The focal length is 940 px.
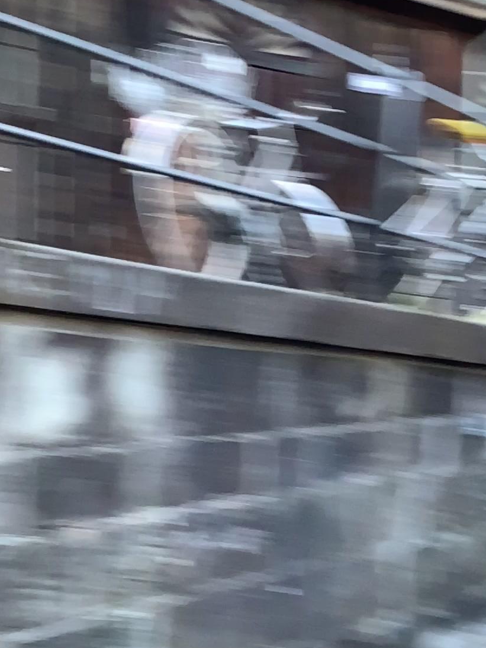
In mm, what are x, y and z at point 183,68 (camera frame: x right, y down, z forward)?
(-222, -961, 3588)

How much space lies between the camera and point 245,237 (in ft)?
13.5

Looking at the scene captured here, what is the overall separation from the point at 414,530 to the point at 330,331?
1.00 m

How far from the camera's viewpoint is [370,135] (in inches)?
149

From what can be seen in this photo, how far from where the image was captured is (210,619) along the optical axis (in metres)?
3.10

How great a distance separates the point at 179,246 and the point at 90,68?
103 cm

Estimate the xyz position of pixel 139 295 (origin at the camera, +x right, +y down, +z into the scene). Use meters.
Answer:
(-0.31, -0.08, 2.82)

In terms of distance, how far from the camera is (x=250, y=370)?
3.21 m

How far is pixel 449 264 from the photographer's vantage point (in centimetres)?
458

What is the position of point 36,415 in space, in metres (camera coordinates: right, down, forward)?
(-0.57, 0.25, 2.67)

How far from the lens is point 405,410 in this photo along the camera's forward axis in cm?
378

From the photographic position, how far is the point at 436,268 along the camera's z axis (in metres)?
4.49

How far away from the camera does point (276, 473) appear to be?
330cm

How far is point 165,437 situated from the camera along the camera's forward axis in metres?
2.97
